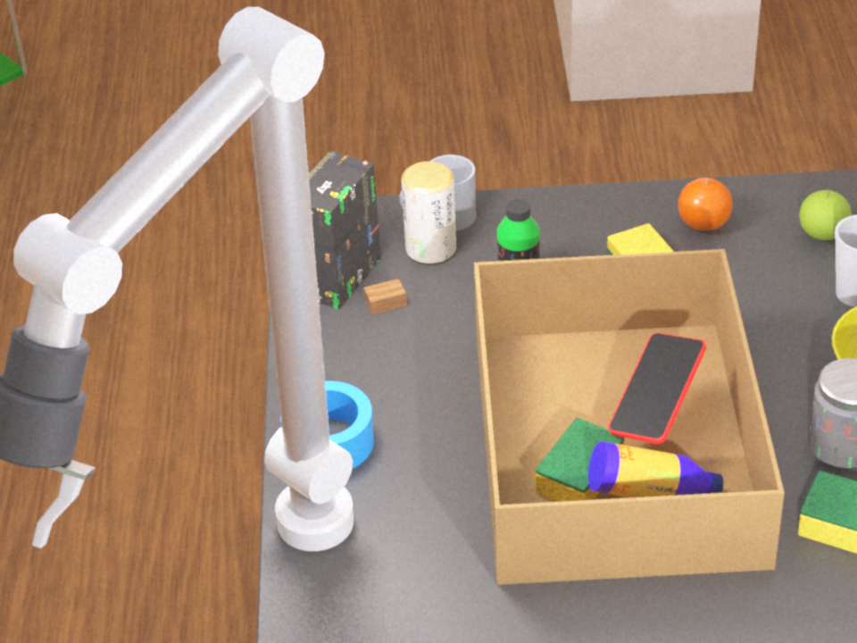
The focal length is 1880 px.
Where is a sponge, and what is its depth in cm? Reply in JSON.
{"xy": [571, 463], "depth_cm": 210.0}
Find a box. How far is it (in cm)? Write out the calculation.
Location: (344, 225)
Edges: (340, 154), (350, 295)
Size in the image = √((350 - 340)² + (295 - 154)²) = 141 px
Physical size ≈ 18.1 cm
Depth = focal length × physical size / size in the image = 1880 × 18.1 / 141 = 241.3 cm
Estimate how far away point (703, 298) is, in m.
2.29
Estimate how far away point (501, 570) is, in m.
2.01
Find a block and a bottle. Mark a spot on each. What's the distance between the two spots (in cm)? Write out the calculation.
Block: at (385, 296), depth ≈ 235.4 cm
Bottle: at (647, 473), depth ≈ 204.4 cm
Gap in the image plane ≈ 35.3 cm
Depth gap = 235.4 - 204.4 = 31.0 cm
Total distance = √(gap in the image plane² + depth gap²) = √(35.3² + 31.0²) = 47.0 cm
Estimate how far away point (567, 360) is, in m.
2.28
